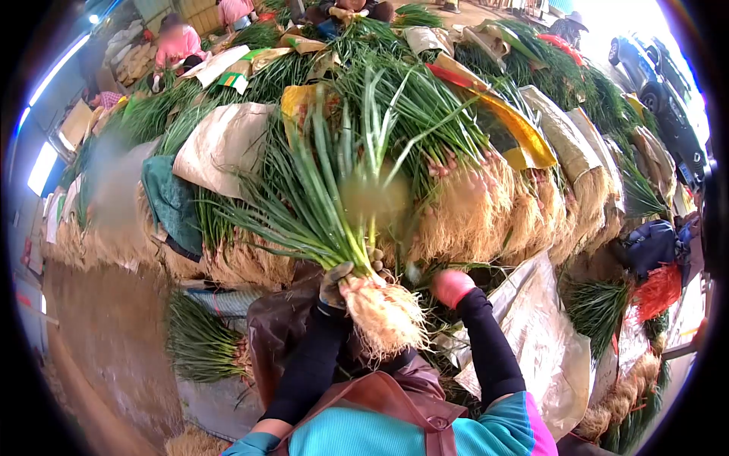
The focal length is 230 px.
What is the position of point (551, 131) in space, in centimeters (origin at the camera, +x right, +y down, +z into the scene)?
(71.6, -34.5, 62.9)

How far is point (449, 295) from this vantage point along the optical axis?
0.414 m

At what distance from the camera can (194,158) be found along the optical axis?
1.908 ft

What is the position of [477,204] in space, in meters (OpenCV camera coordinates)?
(0.240, -0.035, 0.454)

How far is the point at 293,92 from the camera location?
0.629 metres

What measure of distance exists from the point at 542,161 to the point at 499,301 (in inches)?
17.84

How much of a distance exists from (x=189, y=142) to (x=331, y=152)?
551 millimetres

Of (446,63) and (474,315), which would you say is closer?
(474,315)

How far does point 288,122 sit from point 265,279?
484 millimetres

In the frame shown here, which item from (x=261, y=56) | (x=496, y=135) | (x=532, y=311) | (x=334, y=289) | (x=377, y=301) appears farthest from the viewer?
(x=261, y=56)

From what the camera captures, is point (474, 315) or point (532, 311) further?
point (532, 311)

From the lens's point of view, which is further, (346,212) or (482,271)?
(482,271)

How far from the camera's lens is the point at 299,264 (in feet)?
1.712

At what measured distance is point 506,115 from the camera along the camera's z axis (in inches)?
21.16

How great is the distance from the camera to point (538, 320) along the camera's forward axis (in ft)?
2.011

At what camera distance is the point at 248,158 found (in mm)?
607

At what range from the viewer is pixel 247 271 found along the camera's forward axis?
0.579 metres

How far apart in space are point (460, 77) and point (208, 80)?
4.004 feet

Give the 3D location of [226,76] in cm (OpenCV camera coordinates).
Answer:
(-71.2, -74.4, 87.1)

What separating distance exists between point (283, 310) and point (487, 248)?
49.2 centimetres

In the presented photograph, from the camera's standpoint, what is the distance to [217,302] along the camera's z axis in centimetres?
70.9

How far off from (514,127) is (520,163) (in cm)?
13.4

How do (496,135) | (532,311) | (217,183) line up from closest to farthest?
(496,135), (217,183), (532,311)
